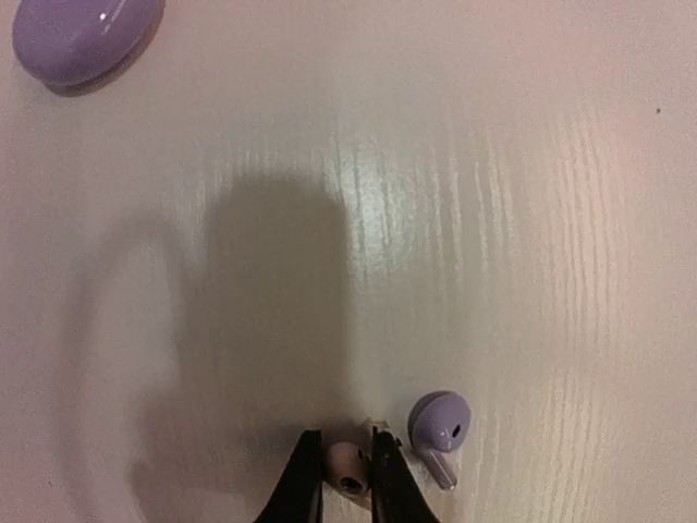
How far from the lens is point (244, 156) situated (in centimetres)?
8.8

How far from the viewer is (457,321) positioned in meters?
0.095

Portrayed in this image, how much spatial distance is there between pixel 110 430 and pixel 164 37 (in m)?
0.118

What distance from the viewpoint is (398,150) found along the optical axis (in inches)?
3.59

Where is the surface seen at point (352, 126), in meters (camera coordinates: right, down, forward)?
(0.002, -0.033, 0.090)

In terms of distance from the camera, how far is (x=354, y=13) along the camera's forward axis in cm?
8.8

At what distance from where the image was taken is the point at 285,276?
9.1 cm

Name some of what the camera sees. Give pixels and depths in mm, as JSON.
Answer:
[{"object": "pale pink earbud", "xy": [346, 475], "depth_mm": 81}, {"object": "lavender earbud", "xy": [439, 427], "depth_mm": 88}, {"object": "closed lavender case", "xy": [82, 38], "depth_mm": 72}]

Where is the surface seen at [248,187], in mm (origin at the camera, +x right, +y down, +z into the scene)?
(-24, -17, 89)

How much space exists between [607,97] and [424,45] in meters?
0.066

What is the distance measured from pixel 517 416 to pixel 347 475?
0.181ft

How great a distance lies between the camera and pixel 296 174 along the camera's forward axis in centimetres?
9.0

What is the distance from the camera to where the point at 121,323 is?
89 mm

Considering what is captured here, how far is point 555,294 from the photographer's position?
0.097 metres

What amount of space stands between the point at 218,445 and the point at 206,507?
27mm
